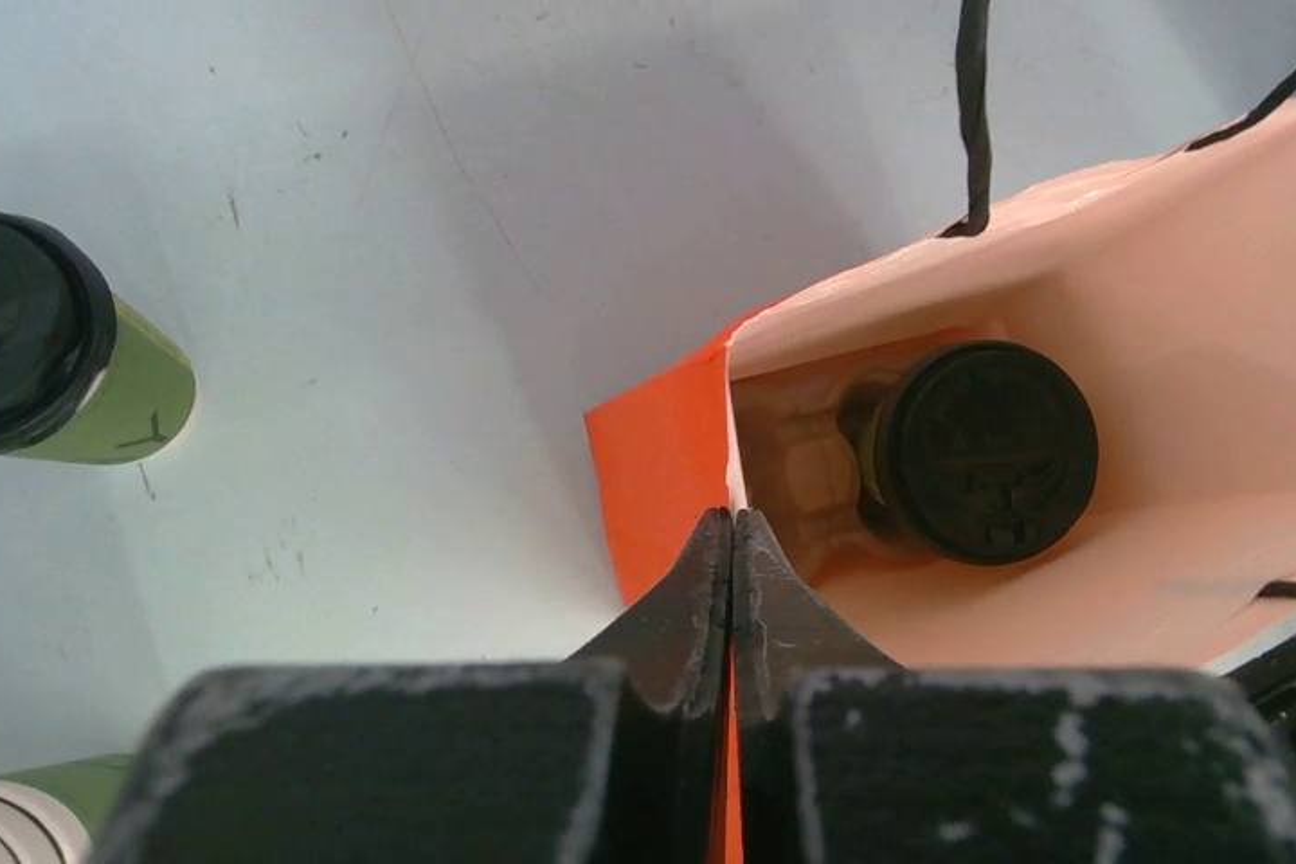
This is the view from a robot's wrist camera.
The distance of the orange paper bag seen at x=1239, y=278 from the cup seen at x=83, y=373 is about 0.394 metres.
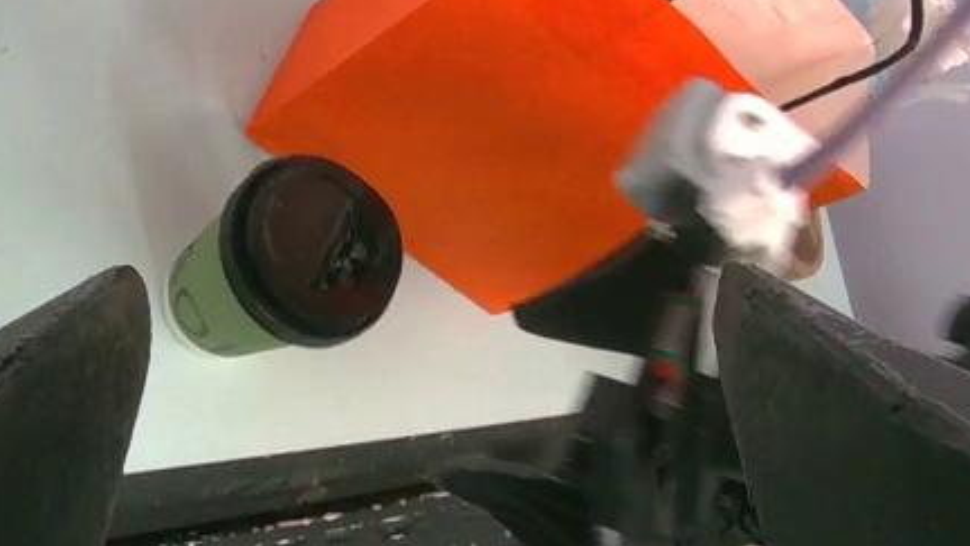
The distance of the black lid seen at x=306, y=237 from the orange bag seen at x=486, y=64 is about 0.116 metres.
